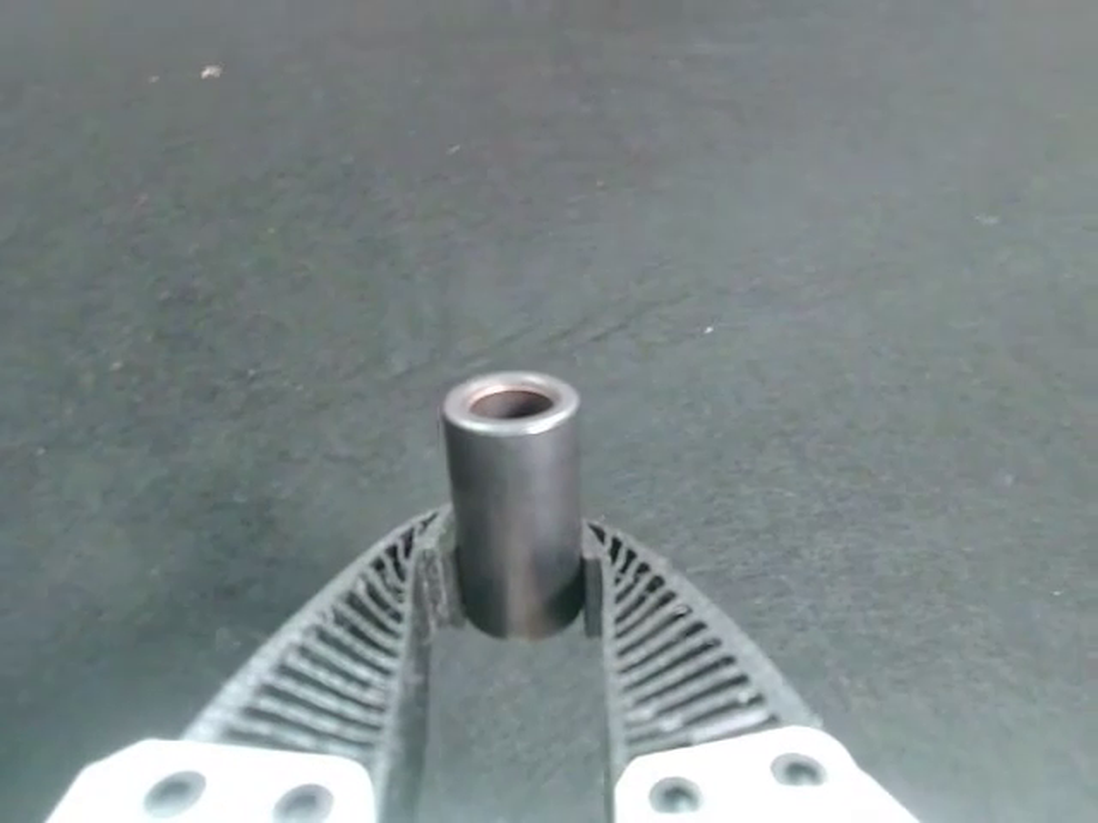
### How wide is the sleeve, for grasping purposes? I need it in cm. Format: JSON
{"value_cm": 1.9}

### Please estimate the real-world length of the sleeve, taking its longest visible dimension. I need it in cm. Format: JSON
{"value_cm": 4.1}

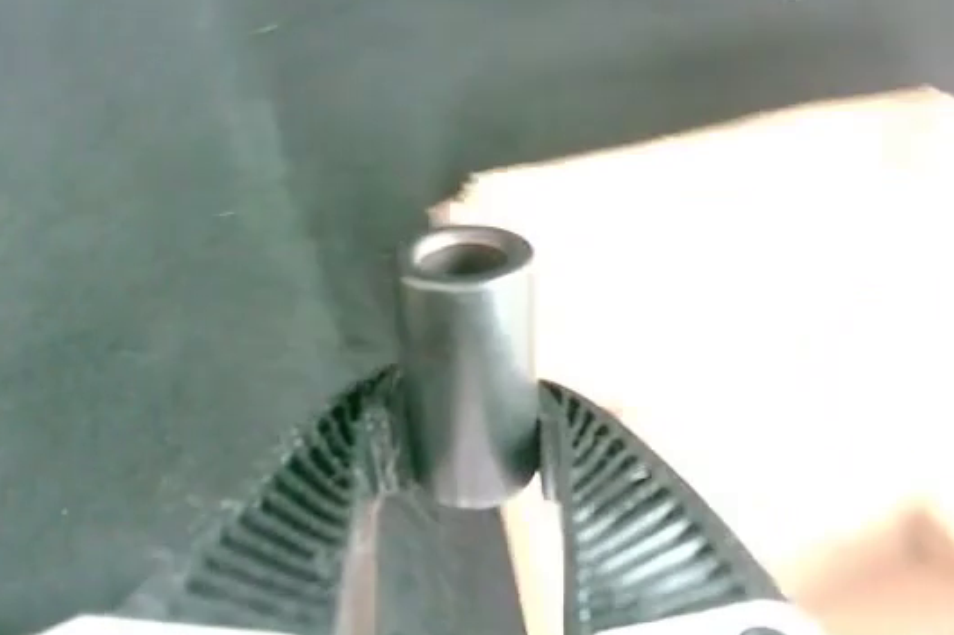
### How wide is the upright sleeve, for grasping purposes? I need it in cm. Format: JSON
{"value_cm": 1.9}

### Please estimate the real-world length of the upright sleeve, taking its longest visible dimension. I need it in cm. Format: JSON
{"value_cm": 4.3}

